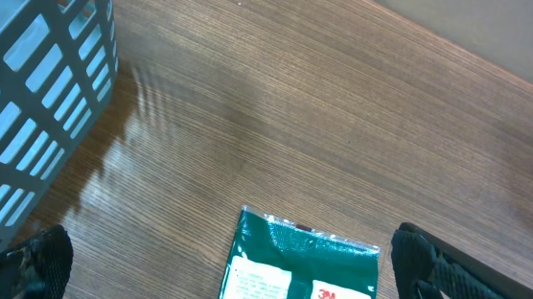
(1) left/right + up/down from the tool axis to the grey plastic lattice basket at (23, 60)
Tell me briefly.
Solution: 9.9 centimetres left and 3.8 centimetres up, roughly.
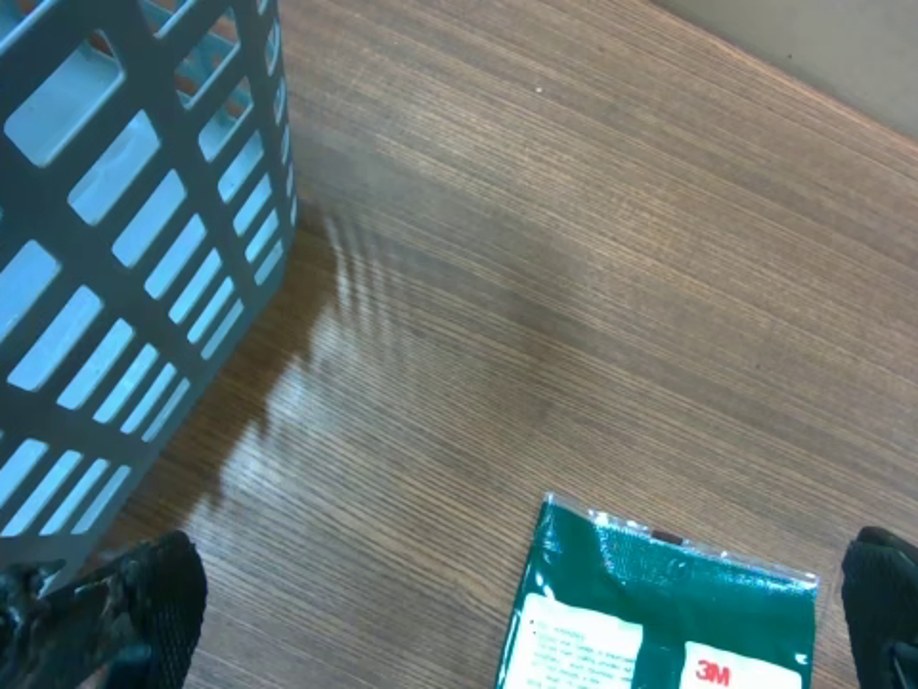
(2) left/right + up/down from the tool axis to the grey plastic lattice basket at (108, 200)
Tell me briefly.
Solution: 9.9 centimetres left and 3.9 centimetres up, roughly.
